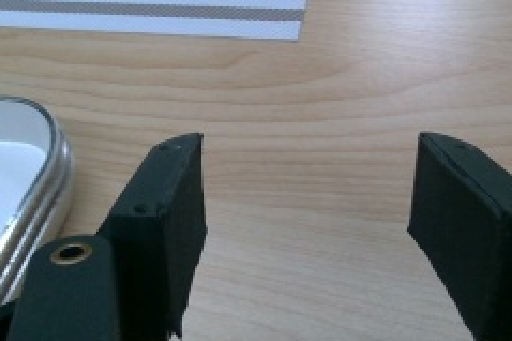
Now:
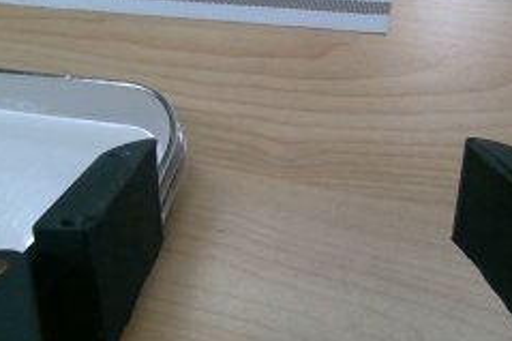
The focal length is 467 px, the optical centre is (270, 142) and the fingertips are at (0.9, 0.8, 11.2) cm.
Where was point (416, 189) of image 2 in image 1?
[312, 196]
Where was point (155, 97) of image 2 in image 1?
[40, 112]
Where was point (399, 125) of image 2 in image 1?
[301, 132]
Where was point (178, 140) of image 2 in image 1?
[61, 156]
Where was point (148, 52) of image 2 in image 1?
[58, 67]
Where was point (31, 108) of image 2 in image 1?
out of view
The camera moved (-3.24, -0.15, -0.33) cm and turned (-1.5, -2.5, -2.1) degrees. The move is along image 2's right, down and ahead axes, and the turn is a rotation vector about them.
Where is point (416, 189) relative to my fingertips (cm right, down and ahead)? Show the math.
Match in image 1: (312, 196)
Lens distortion: small
Corrected for the turn = (312, 196) rotated by (1.5, 2.5, 2.1) degrees = (331, 186)
Disparity in x = 331 - 416 = -85 px
Pixels from centre = 331 - 270 = 61 px
Depth = (focal length * move right - pixels from centre * move ahead) / disparity = (467 * (-3.24) - 61 * (-0.33)) / (-85) = (-1513.08 - (-20.13)) / (-85) = -1492.95 / (-85) = 17.6 cm
Right of the camera = (x - centre x) * depth / focal length = (416 - 270) * 17.6 / 467 = 5.5 cm
Down from the camera = (y - centre y) * depth / focal length = (189 - 142) * 17.6 / 467 = 1.8 cm
Offset = (right, down, depth) - fingertips = (5.5, 1.8, 17.6) - (0.9, 0.8, 11.2) = (4.6, 1.0, 6.4) cm
Would closing now pinch that exact spot? no
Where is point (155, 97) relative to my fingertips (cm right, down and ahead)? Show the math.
Match in image 1: (40, 112)
Lens distortion: small
Corrected for the turn = (40, 112) rotated by (1.5, 2.5, 2.1) degrees = (66, 93)
Disparity in x = 66 - 155 = -89 px
Pixels from centre = 66 - 270 = -204 px
Depth = (focal length * move right - pixels from centre * move ahead) / disparity = (467 * (-3.24) - (-204) * (-0.33)) / (-89) = (-1513.08 - 67.32) / (-89) = -1580.4 / (-89) = 17.8 cm
Right of the camera = (x - centre x) * depth / focal length = (155 - 270) * 17.8 / 467 = -4.4 cm
Down from the camera = (y - centre y) * depth / focal length = (97 - 142) * 17.8 / 467 = -1.7 cm
Offset = (right, down, depth) - fingertips = (-4.4, -1.7, 17.8) - (0.9, 0.8, 11.2) = (-5.3, -2.5, 6.6) cm
Would closing now pinch that exact spot? no
